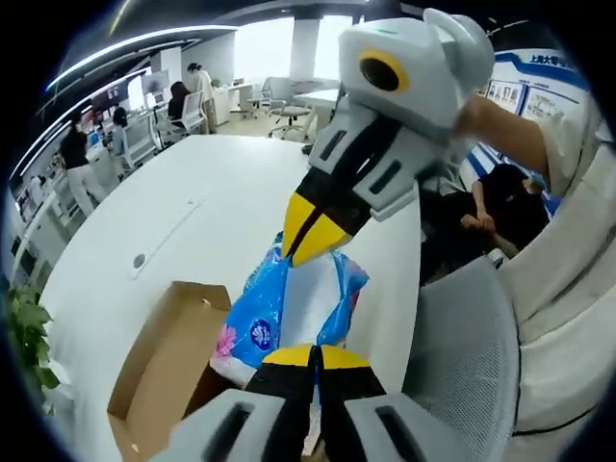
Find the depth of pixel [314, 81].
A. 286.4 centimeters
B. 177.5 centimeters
A

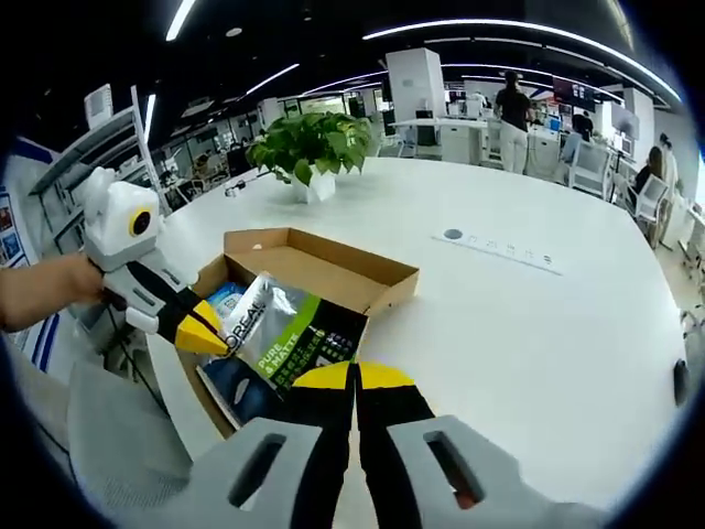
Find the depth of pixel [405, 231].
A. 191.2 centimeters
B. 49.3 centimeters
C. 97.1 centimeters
B

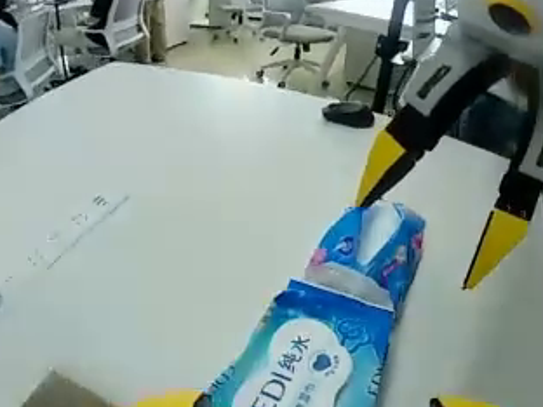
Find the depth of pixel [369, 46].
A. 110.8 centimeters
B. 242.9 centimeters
B

